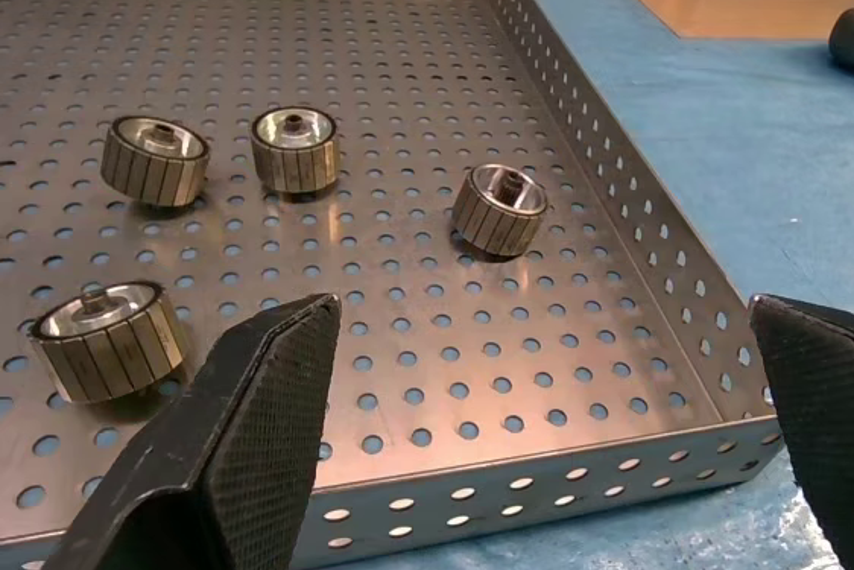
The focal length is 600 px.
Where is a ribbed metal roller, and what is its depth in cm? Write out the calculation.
Position in the image: (113, 339)
Edge pixels: (87, 291), (133, 389)
Size in the image = √((133 − 87)² + (389 − 291)²) = 108 px
True size ≈ 3.1 cm
Distance = focal length × true size / size in the image = 600 × 3.1 / 108 = 17.2 cm
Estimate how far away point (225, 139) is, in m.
0.283
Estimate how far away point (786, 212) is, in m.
0.299
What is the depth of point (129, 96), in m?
0.296
